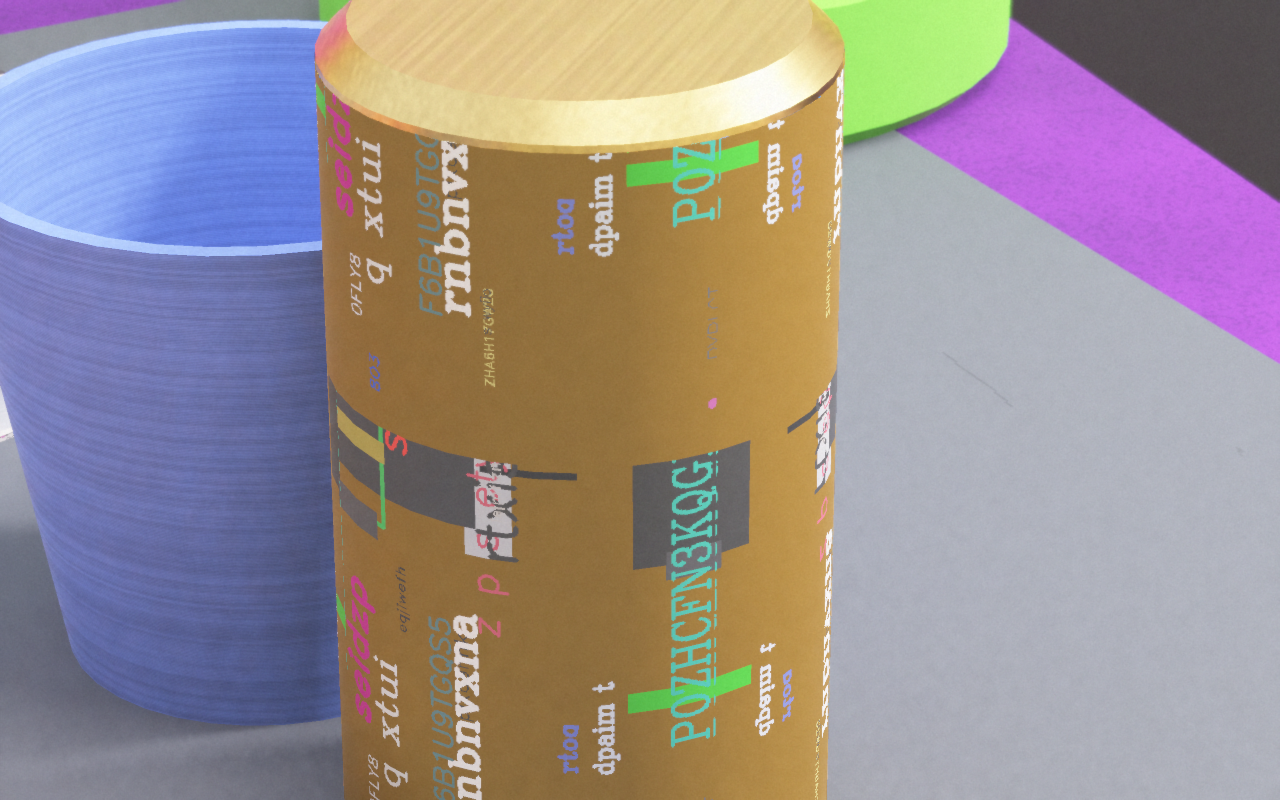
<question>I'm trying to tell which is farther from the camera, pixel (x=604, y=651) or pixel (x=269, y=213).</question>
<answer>pixel (x=269, y=213)</answer>
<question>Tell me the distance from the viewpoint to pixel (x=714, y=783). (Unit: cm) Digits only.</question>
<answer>49.7</answer>
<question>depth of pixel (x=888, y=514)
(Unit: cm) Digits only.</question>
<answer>62.2</answer>
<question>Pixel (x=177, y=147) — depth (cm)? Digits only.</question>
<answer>59.5</answer>
